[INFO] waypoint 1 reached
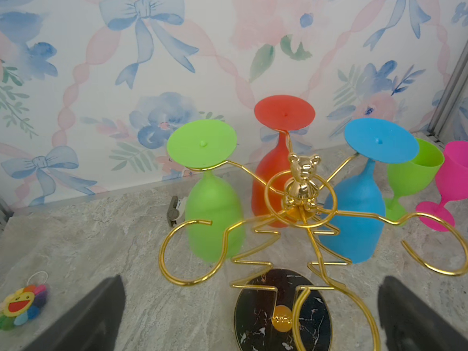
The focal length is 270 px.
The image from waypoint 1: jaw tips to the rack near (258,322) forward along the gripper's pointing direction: 189mm
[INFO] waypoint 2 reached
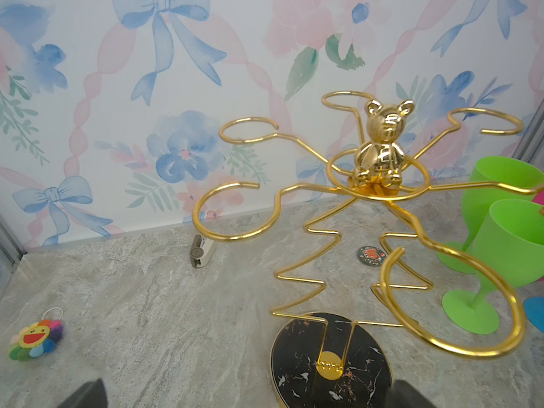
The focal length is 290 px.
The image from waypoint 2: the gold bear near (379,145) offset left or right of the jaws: Right 89mm
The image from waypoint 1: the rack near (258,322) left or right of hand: Right
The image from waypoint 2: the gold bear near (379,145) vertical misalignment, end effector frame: Up 48mm
